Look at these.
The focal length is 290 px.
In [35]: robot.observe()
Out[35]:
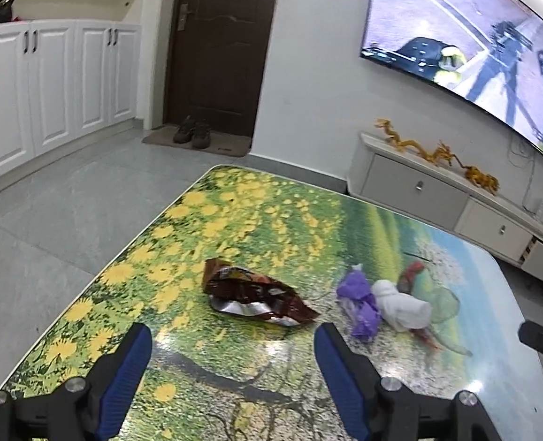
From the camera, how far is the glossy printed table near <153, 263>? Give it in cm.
27.1 centimeters
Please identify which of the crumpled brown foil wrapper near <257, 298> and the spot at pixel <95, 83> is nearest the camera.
the crumpled brown foil wrapper near <257, 298>
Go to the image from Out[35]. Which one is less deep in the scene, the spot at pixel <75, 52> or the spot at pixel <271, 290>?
the spot at pixel <271, 290>
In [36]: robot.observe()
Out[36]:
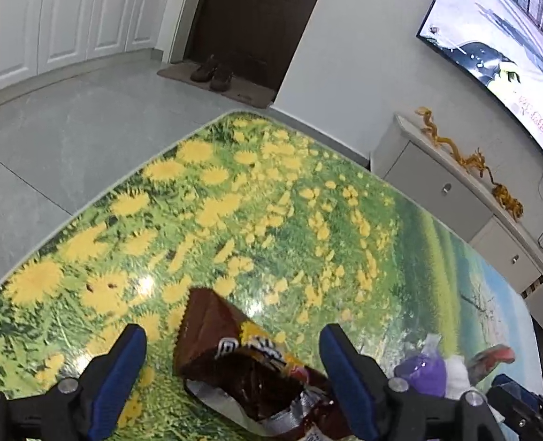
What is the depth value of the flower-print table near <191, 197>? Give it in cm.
20.3 centimeters
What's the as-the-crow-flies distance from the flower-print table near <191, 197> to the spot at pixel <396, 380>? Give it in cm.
17.5 centimeters
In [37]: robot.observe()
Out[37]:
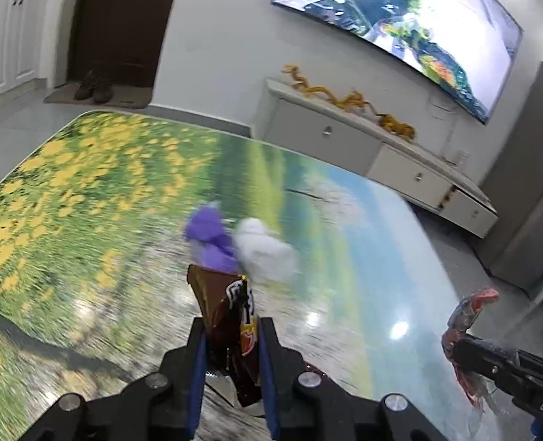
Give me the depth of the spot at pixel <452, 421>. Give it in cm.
18.0 centimeters
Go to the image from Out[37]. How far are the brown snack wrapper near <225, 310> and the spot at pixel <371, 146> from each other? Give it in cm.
147.4 centimeters
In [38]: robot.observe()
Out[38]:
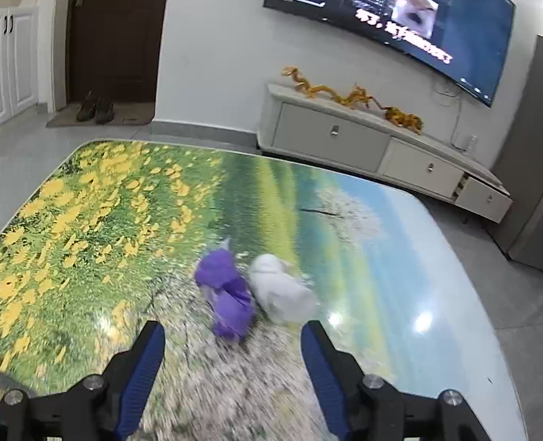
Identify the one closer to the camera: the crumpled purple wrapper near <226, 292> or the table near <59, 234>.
the crumpled purple wrapper
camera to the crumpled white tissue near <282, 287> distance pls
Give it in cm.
20.8 centimeters
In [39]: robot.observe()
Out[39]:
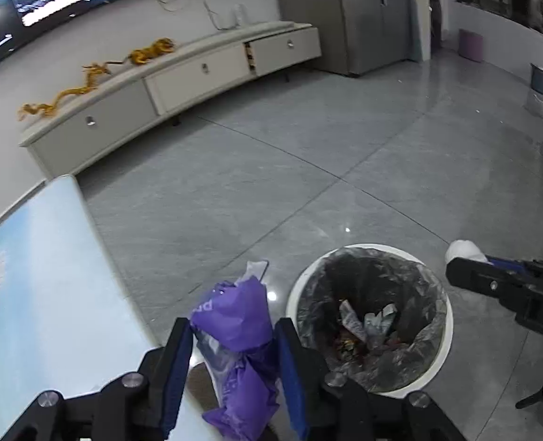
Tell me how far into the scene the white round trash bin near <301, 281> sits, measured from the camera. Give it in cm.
41.1 centimeters
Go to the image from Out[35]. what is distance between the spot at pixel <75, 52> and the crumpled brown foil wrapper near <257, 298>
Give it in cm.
194.0 centimeters
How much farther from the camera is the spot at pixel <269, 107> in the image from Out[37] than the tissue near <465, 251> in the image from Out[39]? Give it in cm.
112.3 centimeters
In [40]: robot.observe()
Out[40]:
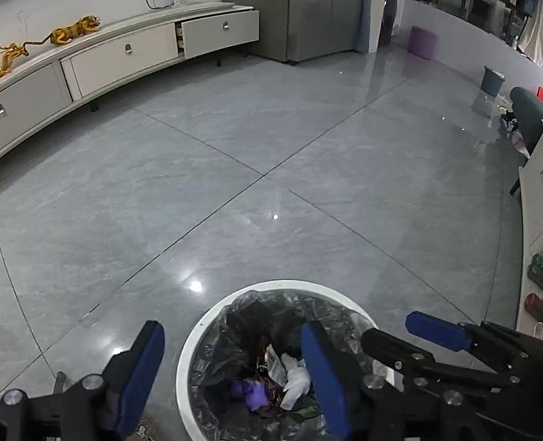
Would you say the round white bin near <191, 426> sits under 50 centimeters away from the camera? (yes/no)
yes
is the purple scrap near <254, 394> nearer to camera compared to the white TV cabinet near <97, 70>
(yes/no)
yes
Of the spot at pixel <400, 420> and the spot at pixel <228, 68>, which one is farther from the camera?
the spot at pixel <228, 68>
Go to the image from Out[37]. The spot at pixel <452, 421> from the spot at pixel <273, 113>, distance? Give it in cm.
130.3 centimeters
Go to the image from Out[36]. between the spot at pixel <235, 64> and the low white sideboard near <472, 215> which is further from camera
the spot at pixel <235, 64>
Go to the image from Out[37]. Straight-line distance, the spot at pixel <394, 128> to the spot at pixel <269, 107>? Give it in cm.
74.6 centimeters
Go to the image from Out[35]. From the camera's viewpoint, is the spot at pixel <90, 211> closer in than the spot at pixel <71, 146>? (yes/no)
yes
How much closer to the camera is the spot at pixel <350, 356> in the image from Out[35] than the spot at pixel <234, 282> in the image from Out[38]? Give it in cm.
11.3 centimeters
